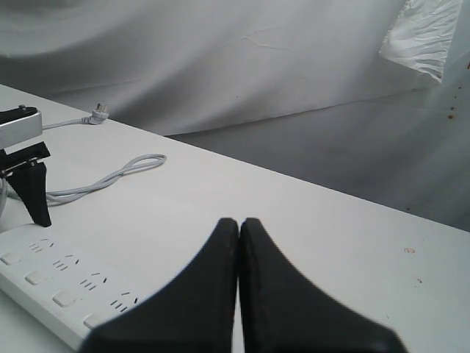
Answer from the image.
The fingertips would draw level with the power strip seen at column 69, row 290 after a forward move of 18 cm.
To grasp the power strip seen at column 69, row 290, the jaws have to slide left.
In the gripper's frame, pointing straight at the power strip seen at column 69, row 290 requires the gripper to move down.
